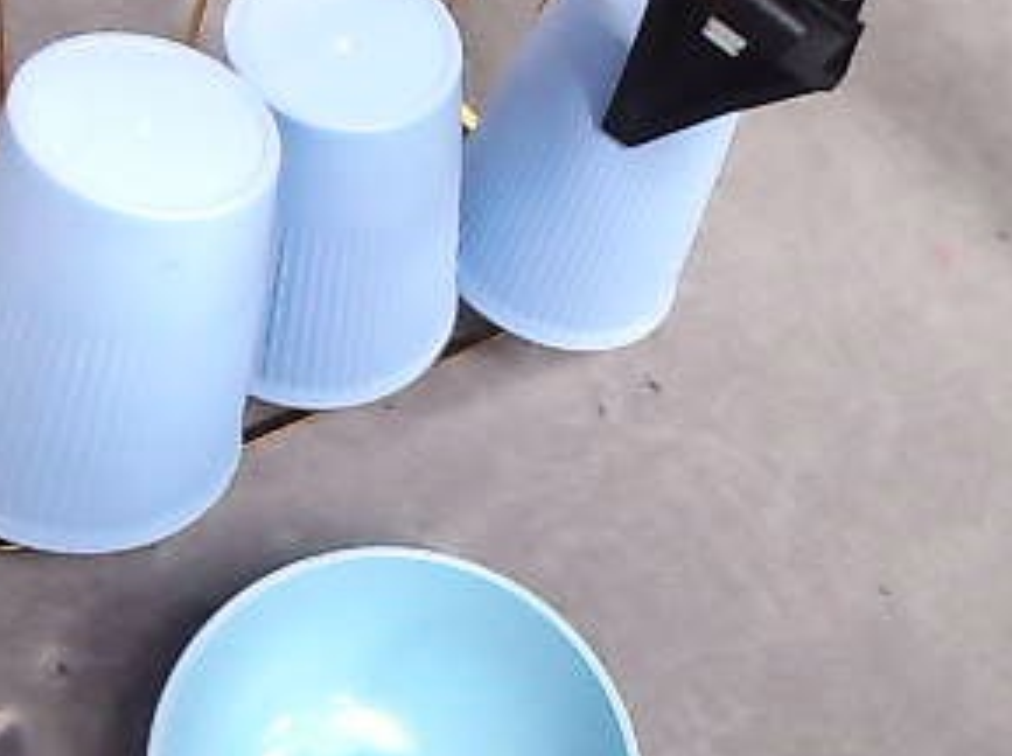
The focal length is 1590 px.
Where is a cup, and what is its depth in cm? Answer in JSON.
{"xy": [103, 295], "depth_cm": 33.9}
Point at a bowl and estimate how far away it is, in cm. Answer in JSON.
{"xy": [393, 750], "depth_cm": 42.8}
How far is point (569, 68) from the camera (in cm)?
43.9
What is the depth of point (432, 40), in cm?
38.8
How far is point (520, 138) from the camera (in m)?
0.461
